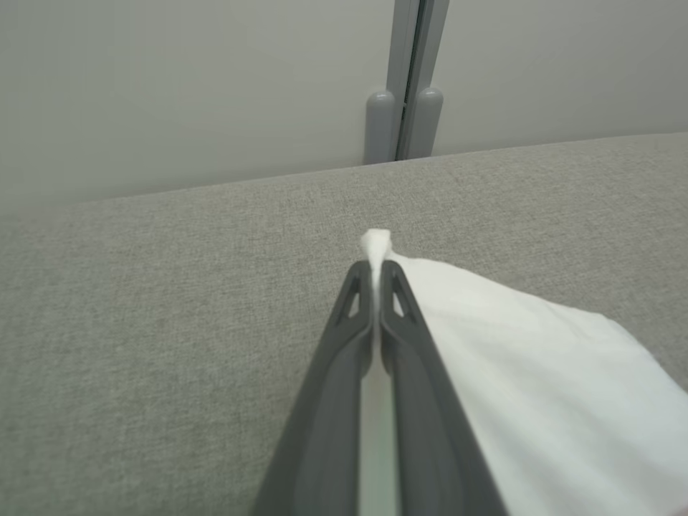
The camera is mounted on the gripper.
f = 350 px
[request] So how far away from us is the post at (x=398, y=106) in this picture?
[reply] Approx. 48.5 cm
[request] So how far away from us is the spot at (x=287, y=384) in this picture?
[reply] Approx. 14.0 cm
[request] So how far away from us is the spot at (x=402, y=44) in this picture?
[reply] Approx. 41.1 cm
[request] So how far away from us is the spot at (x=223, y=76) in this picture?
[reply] Approx. 41.9 cm
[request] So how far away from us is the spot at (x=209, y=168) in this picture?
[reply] Approx. 53.2 cm
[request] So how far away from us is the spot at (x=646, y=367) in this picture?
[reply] Approx. 13.3 cm
